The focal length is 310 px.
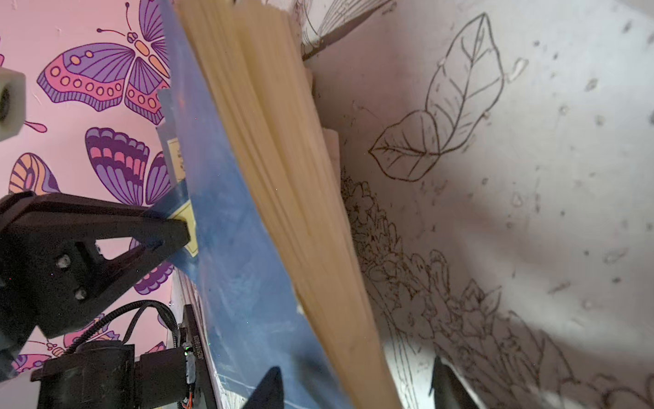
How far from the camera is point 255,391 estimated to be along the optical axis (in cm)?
8.4

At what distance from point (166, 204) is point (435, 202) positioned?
0.174 metres

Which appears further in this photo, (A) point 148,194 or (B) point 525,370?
(A) point 148,194

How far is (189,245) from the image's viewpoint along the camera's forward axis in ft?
0.727

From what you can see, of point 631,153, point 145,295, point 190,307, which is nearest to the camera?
point 631,153

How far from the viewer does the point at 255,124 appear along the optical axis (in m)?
0.089

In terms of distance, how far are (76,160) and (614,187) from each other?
0.707 m

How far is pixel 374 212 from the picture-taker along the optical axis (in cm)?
13.8

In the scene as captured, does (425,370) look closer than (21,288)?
Yes

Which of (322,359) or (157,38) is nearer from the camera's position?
(322,359)

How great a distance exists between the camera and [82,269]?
19.7cm

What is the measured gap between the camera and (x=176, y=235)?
212mm

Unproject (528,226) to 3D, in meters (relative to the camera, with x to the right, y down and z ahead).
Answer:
(0.056, 0.006, 0.081)

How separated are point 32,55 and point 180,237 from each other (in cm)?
50.5

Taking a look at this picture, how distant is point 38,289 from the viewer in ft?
0.597

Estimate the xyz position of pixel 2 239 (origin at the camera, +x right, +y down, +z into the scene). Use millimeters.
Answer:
(-157, 16, 167)

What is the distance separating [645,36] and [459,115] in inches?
1.87

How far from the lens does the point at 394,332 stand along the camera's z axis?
0.125 metres

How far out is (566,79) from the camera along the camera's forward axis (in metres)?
0.074

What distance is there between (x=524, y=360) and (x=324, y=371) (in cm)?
5.6

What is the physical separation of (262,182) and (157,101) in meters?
0.609

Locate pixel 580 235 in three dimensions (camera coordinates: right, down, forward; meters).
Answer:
(0.062, 0.007, 0.070)

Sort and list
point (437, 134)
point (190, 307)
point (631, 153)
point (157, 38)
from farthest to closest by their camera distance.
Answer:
point (157, 38), point (190, 307), point (437, 134), point (631, 153)
